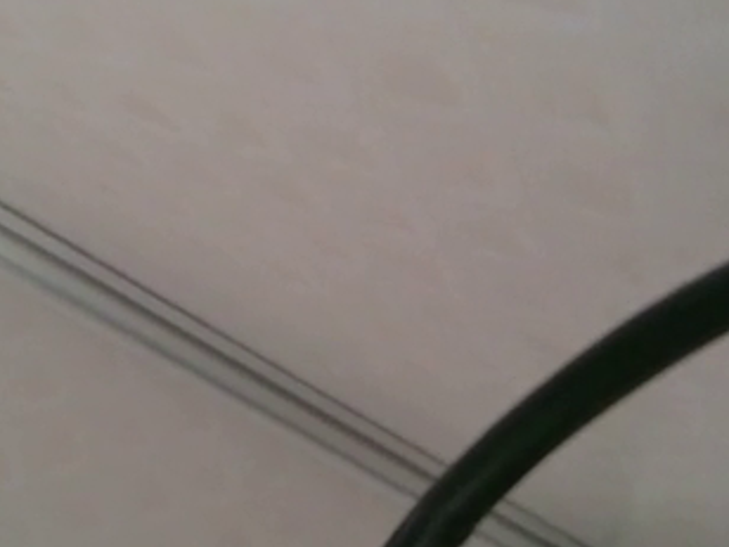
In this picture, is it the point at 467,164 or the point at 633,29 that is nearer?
the point at 633,29

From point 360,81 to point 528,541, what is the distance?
0.554 meters

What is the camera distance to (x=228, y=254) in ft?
1.715

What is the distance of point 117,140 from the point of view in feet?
1.440

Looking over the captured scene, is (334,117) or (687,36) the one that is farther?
(334,117)

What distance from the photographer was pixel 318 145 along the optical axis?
36.4 cm

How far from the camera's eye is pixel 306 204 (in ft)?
1.371

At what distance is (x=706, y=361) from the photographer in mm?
397

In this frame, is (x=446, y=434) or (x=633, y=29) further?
(x=446, y=434)

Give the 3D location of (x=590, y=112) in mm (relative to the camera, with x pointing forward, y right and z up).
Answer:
(282, 66, 48)

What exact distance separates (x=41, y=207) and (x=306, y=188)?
273 mm

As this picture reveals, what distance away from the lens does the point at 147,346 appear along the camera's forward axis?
0.689 metres

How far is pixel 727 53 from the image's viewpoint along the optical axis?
0.791ft

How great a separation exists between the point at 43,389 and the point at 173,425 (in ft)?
0.326

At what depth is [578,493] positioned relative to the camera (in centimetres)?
65.7

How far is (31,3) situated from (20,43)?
0.128 feet

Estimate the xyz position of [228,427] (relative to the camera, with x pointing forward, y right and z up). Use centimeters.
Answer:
(71.0, -10.5, -11.8)
